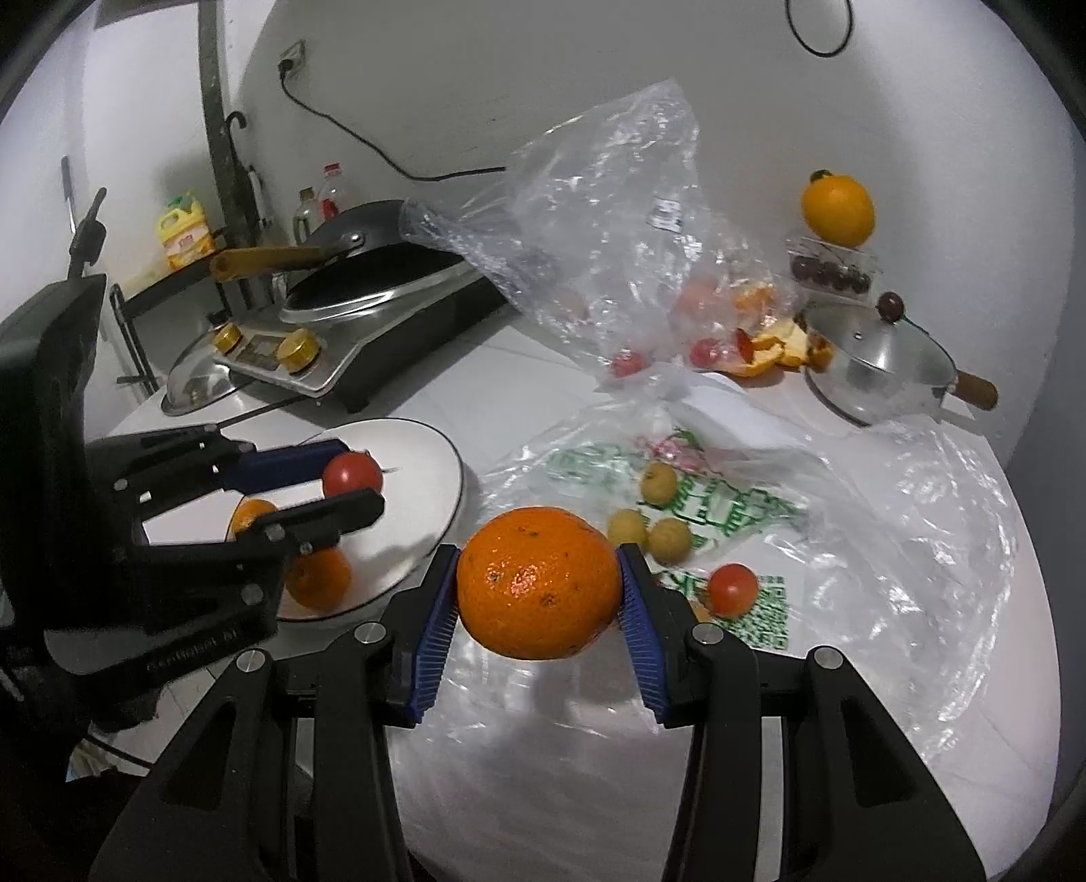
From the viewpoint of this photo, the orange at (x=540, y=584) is 93 millimetres away.
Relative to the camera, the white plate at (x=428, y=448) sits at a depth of 286 millimetres.
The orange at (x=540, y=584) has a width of 42 millimetres.
